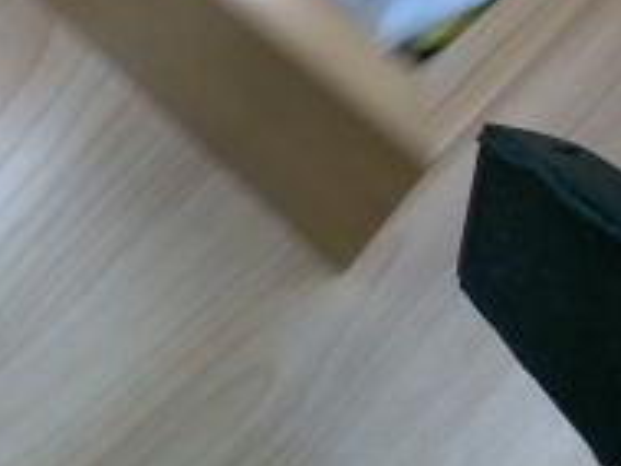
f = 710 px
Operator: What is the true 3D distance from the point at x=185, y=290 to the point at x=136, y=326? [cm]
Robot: 1.6 cm
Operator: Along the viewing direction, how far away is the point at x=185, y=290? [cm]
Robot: 18.6 cm
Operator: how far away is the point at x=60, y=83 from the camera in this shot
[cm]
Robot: 19.9 cm
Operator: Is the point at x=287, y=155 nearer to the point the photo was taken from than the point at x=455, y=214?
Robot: Yes
